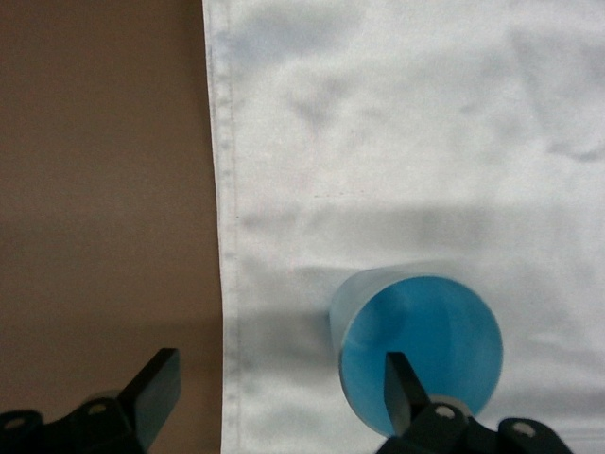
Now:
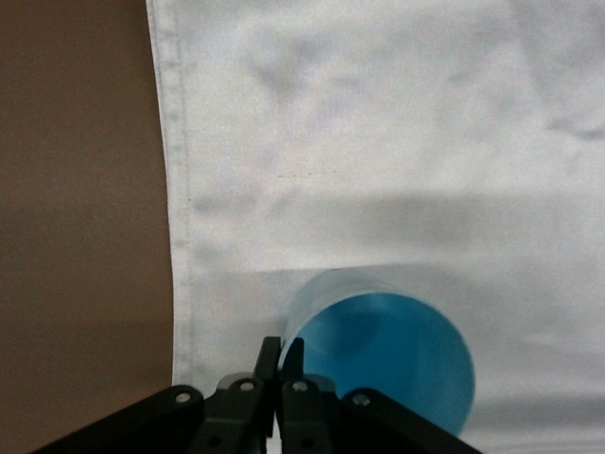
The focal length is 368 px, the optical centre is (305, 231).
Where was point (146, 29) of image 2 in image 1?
[200, 70]
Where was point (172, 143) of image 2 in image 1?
[223, 168]
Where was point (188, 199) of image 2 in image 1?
[236, 216]
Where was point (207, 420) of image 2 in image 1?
on the gripper
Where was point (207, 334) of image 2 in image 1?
[252, 335]
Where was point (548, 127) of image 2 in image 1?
[548, 150]
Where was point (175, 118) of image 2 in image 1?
[226, 147]
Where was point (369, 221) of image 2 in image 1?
[392, 234]
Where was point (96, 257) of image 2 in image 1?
[155, 268]
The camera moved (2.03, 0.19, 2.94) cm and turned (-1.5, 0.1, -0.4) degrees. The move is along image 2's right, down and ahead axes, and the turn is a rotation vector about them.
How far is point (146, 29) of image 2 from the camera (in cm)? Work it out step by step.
Same point in image 1: (200, 70)
Lens distortion: small
Corrected for the turn = (200, 70) rotated by (1.5, -0.1, 0.4) degrees = (199, 58)
Disparity in x = 199 - 146 = 53 px
Pixels from centre = 199 - 305 = -106 px
Depth = (focal length * move right - pixels from centre * move ahead) / disparity = (368 * 2.03 - (-106) * 2.94) / 53 = (747.04 - (-311.64)) / 53 = 1058.68 / 53 = 20.0 cm
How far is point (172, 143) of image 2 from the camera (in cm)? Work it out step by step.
Same point in image 1: (223, 168)
Lens distortion: small
Corrected for the turn = (223, 168) rotated by (1.5, -0.1, 0.4) degrees = (222, 157)
Disparity in x = 222 - 172 = 50 px
Pixels from centre = 222 - 305 = -83 px
Depth = (focal length * move right - pixels from centre * move ahead) / disparity = (368 * 2.03 - (-83) * 2.94) / 50 = (747.04 - (-244.02)) / 50 = 991.06 / 50 = 19.8 cm
